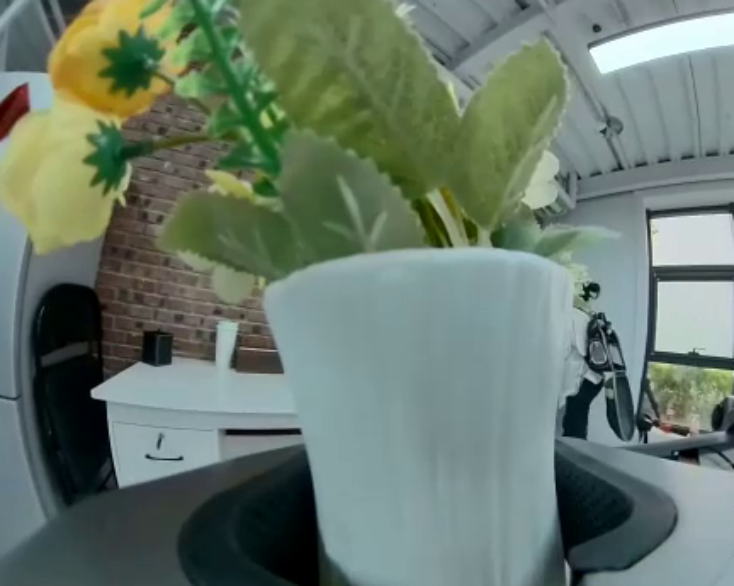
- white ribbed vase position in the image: x=432, y=452
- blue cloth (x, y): Not in this picture.
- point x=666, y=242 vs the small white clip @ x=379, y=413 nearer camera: Not in the image.
